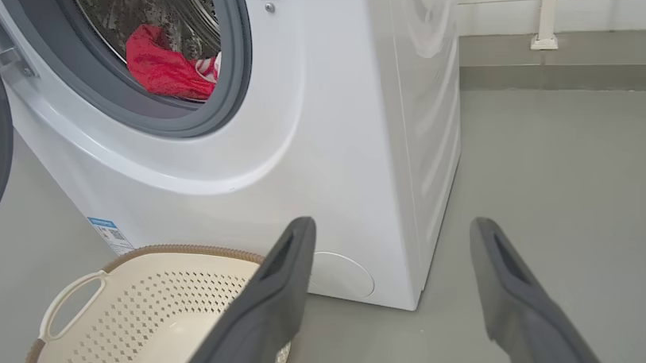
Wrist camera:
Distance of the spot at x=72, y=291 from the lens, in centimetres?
56.3 centimetres
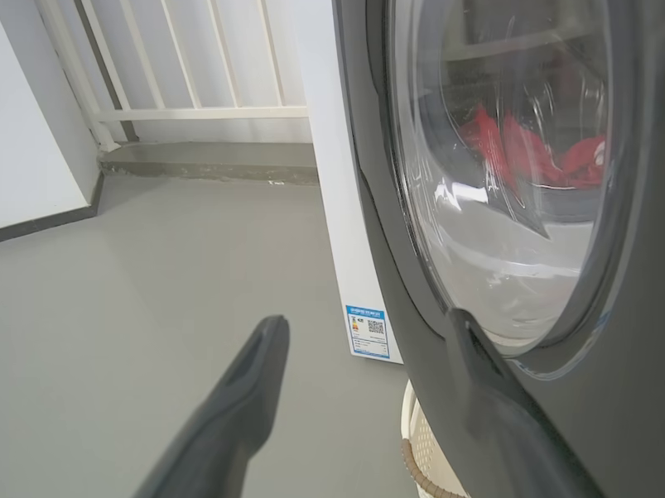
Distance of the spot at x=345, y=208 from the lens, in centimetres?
52.9 centimetres
